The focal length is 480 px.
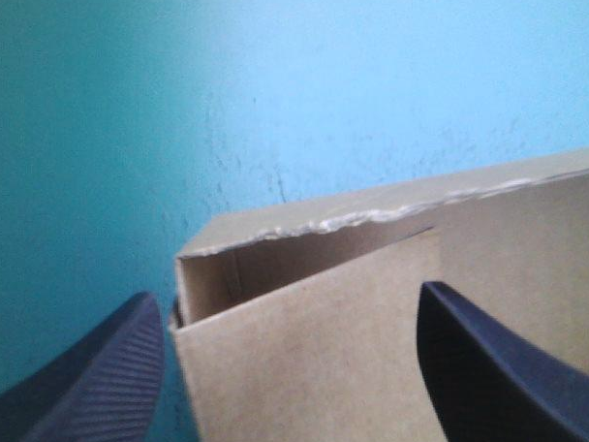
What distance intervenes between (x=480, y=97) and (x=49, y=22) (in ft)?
1.217

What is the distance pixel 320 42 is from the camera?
413mm

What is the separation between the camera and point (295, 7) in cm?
41.7

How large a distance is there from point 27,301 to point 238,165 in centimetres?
18.3

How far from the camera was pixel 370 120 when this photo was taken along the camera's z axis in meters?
0.403

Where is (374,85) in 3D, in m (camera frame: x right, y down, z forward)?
(0.069, -0.117, 0.410)

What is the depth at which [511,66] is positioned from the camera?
42.6 cm

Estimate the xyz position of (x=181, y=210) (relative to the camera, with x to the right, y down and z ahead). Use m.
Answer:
(-0.088, -0.008, 0.372)

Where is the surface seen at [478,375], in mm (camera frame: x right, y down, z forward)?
(33, 28, 90)

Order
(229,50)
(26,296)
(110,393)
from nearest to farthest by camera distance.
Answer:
1. (110,393)
2. (26,296)
3. (229,50)

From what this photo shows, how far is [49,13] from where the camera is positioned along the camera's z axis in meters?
0.394

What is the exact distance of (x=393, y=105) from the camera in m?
0.408

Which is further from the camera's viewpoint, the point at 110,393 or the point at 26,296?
the point at 26,296

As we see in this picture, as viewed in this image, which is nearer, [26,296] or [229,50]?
[26,296]

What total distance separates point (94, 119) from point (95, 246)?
0.338 ft

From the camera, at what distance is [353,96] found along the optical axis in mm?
406

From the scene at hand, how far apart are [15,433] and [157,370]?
1.97 inches

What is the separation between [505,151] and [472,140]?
0.095ft

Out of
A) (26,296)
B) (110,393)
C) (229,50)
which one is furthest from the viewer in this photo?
(229,50)

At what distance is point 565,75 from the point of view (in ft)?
1.408

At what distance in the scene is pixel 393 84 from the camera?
0.412 m

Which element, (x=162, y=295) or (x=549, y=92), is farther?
(x=549, y=92)

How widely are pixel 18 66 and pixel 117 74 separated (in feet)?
0.256
